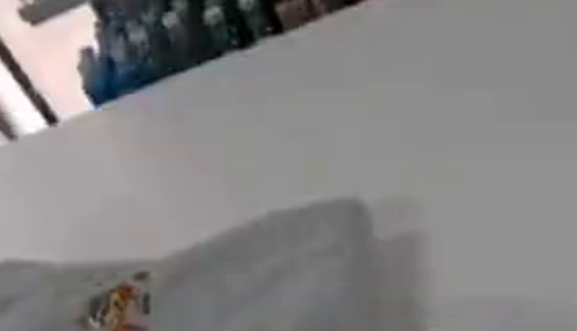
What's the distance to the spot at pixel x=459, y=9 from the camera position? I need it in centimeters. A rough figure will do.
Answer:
Roughly 43cm from the viewpoint.
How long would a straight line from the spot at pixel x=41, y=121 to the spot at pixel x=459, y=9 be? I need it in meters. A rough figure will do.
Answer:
I get 2.08m.
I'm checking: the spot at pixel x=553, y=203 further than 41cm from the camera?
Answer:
No
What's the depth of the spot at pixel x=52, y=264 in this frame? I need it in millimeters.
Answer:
Around 376mm.
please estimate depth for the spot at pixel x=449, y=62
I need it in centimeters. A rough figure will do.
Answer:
It's 38cm away.
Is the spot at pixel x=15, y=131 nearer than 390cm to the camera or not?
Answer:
Yes
